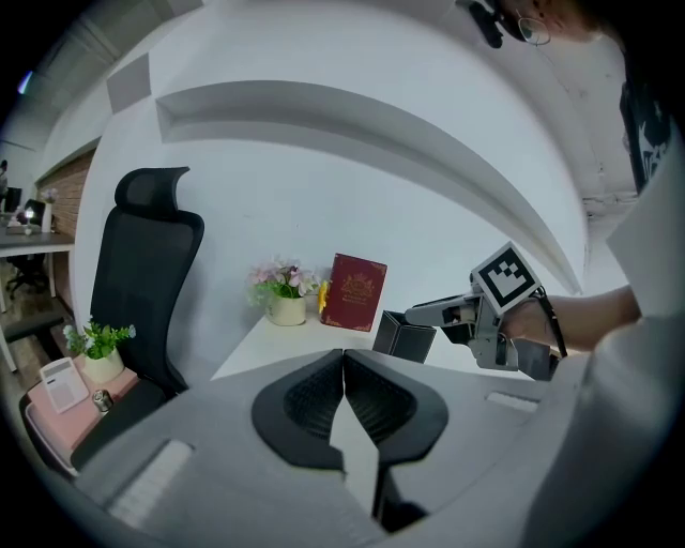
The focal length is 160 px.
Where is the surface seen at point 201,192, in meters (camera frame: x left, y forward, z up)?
(0.520, 0.446, 0.297)

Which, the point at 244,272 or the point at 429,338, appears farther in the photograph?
the point at 244,272

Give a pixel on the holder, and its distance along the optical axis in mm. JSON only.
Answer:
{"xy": [402, 336], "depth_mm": 277}

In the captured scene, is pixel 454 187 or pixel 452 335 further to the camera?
pixel 454 187

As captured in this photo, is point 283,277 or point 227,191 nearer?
point 283,277

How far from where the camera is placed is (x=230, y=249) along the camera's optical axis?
0.492 meters

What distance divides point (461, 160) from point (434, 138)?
0.165 m

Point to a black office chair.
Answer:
(145,279)

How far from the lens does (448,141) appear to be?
0.432m

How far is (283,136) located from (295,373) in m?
0.706

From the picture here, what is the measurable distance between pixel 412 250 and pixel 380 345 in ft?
1.346

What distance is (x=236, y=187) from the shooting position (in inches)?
18.45

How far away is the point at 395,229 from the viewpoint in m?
0.574

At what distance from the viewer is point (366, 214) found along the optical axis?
551mm

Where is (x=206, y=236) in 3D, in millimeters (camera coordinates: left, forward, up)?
(489, 470, 131)

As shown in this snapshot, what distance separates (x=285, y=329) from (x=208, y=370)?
523 millimetres

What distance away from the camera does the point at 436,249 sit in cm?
61.1

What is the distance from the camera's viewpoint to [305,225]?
0.523 m

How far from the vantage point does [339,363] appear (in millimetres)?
96
